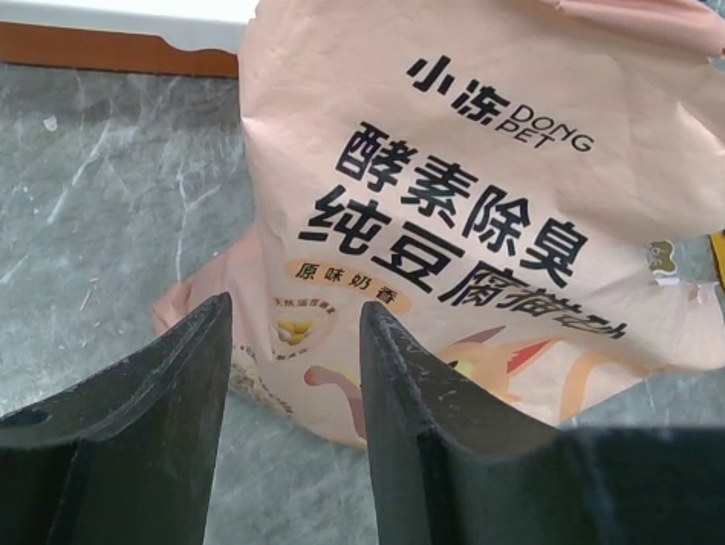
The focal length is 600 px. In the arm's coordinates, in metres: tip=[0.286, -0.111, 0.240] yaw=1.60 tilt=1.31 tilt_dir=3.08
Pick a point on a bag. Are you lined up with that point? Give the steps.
Bag: at (485, 109)
Where the gripper would land if it went straight down: (184, 419)
Offset right in the picture ~ 0.057 m
Offset up in the picture ~ 0.068 m
Picture right, in the arm's axes = (cos(yaw), sin(yaw)) = (cos(1.60), sin(1.60)) = (-0.029, 1.000)
Picture up, in the arm's axes = (-sin(yaw), cos(yaw)) = (-1.000, -0.029)
Move = offset right * picture right + offset up * picture up = 0.057 * (-0.029, 1.000) + 0.068 * (-1.000, -0.029) = (-0.070, 0.055) m
Target = tip + move = (0.286, -0.111) + (-0.070, 0.055) = (0.216, -0.056) m
Distance to move = sqrt((-0.070)**2 + 0.055**2) = 0.089 m
Lined up (within 0.02 m)? 0.089 >= 0.02, so no
